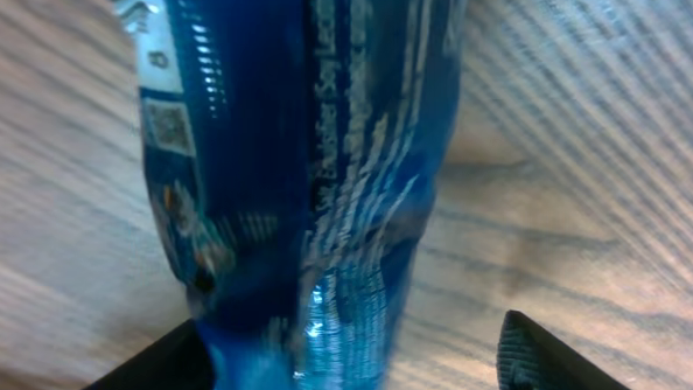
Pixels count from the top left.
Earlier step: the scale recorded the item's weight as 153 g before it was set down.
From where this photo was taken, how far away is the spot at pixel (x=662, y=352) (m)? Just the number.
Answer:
0.105
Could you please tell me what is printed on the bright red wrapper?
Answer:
The wrapper is actually blue, and it has small pale print that includes the words "Soy Lecithin" or similar, though it is blurry.
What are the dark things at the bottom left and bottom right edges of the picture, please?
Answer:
The gripper's fingertips
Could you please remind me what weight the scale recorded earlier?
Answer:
The scale recorded a weight of 153 g.
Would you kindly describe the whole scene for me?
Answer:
A shiny blue wrapper with small pale printing lies on a surface with a wood-grain pattern. Dark gripper tips reach in from the bottom edge of the picture. The image is rather blurry, so most of the printing is hard to read.
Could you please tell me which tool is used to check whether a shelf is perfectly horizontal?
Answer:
A spirit level
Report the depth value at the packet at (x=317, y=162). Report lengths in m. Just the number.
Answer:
0.055
